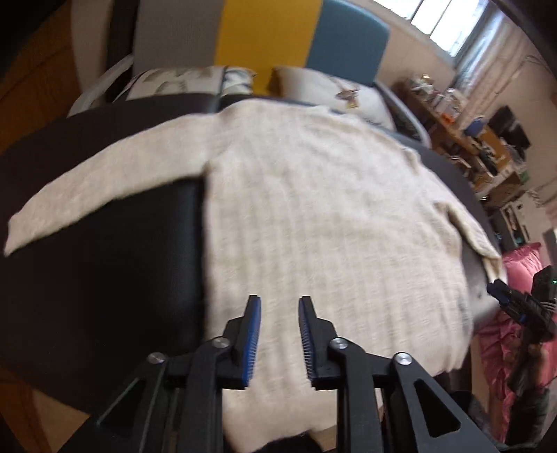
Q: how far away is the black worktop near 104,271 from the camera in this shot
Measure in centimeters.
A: 15.8 cm or so.
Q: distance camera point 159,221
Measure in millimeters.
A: Maybe 198 mm.
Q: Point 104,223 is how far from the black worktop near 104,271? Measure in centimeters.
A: Approximately 5.8 cm.
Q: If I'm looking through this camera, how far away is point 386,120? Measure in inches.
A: Looks like 28.1 in.
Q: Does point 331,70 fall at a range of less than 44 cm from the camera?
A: No.
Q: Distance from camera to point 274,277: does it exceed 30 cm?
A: No.
